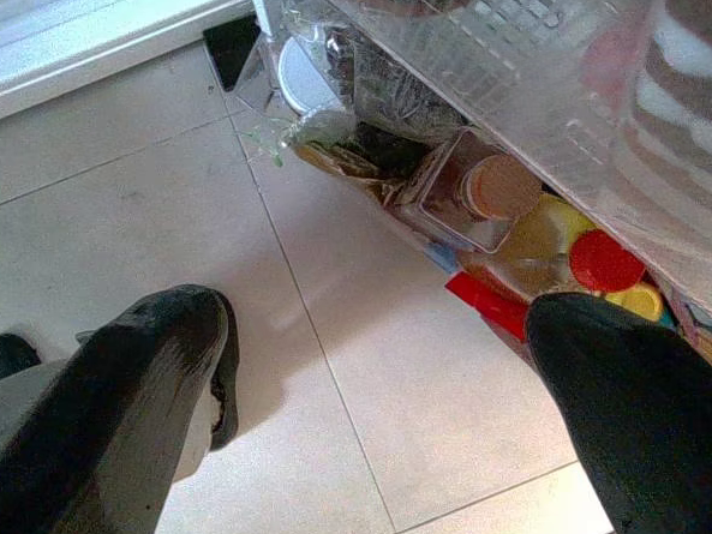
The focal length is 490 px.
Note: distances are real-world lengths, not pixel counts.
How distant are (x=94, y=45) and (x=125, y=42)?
33 millimetres

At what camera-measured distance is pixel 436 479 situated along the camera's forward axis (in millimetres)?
649

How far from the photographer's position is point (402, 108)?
12.70 inches

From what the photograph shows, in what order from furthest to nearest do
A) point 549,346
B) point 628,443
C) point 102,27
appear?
point 102,27 → point 549,346 → point 628,443

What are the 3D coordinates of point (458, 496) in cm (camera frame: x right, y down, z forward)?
(13.5, 30.4, 65.0)

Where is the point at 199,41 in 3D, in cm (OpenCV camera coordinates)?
(-20.1, -29.0, 61.2)

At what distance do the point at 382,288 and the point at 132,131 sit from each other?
385 millimetres

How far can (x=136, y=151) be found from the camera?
622 millimetres

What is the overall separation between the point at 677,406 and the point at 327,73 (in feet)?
1.090

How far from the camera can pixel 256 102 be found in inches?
24.57

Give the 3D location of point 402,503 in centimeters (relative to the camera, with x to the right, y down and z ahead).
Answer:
(6.2, 31.3, 64.8)

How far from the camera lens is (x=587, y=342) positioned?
3.16 inches

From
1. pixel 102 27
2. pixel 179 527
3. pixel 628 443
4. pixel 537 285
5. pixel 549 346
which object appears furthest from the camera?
pixel 179 527

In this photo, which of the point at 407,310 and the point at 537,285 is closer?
the point at 537,285

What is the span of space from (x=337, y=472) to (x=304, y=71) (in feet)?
1.644

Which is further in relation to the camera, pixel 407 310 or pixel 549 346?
pixel 407 310

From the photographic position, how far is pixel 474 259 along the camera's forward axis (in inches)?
14.95

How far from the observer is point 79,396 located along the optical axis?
0.062 m

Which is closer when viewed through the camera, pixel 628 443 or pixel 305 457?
pixel 628 443

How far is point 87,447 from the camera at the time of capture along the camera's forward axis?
58 mm

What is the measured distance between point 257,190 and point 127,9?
0.246 meters

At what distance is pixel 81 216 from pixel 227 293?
0.215 meters

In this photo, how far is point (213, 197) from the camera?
631 millimetres
